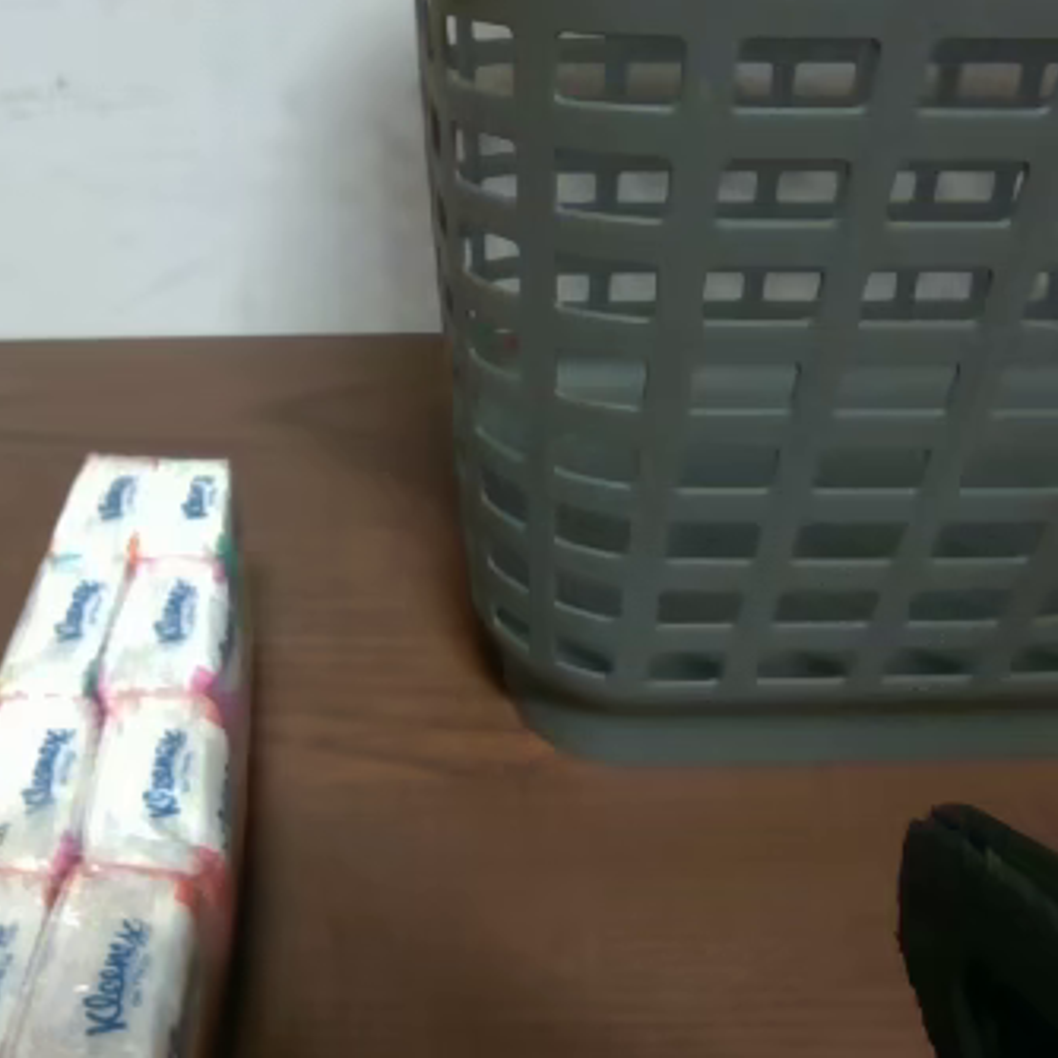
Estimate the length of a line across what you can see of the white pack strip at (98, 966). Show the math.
Real size ≈ 2.9 cm
Opposite edges: (40, 960), (191, 978)
Size in pixels = √((191 − 40)² + (978 − 960)²) = 152 px
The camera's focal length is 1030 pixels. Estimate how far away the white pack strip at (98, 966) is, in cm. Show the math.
Distance = focal length × real size / size in pixels = 1030 × 2.9 / 152 = 19.7 cm
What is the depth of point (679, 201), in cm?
20.3
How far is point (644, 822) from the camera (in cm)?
30.7
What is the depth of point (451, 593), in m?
0.40
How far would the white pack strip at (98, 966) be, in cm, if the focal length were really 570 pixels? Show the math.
Distance = focal length × real size / size in pixels = 570 × 2.9 / 152 = 10.9 cm
